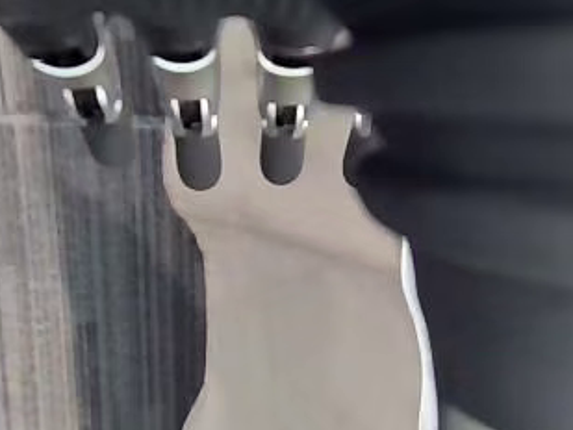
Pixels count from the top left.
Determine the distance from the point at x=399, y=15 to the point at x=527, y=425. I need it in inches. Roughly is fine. roughly 2 inches
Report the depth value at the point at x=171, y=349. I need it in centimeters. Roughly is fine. Estimated at 64 centimeters.
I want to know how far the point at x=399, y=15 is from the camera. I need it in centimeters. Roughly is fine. 6 centimeters from the camera.
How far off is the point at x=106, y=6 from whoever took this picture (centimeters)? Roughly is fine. It's 9 centimeters away.
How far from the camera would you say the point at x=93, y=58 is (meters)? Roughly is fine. It's 0.12 meters away.
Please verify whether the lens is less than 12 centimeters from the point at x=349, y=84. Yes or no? Yes
